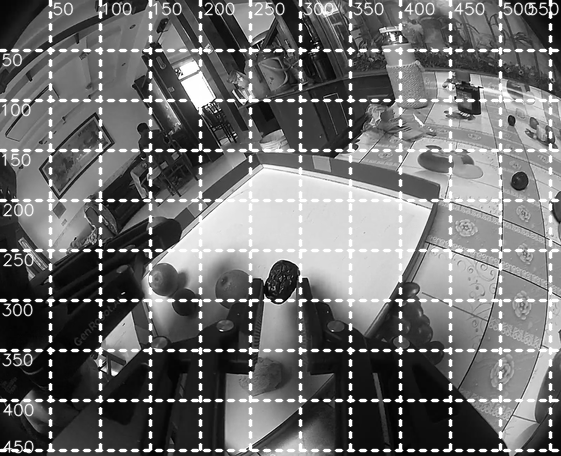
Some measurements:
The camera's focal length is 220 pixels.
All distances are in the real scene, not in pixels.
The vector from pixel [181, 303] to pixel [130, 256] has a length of 8 cm.
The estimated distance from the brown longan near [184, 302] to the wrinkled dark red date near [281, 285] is 10 cm.
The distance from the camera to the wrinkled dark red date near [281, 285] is 12 cm.
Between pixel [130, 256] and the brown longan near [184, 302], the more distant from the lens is the brown longan near [184, 302].
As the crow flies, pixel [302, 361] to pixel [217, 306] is 9 cm.
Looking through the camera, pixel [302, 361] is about 12 cm away.
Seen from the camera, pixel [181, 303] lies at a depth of 17 cm.
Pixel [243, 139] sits 217 cm from the camera.
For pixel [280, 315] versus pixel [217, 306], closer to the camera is pixel [280, 315].
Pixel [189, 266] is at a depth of 23 cm.
